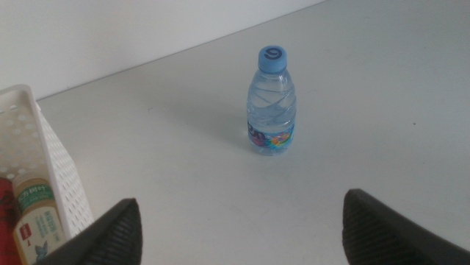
Question: With respect to the picture, does the bottle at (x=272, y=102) head down or up to reach the white perforated plastic basket at (x=26, y=155)?
Answer: down

Question: Which direction, right or left, gets the bottle over to the white perforated plastic basket at (x=26, y=155)?
Answer: left

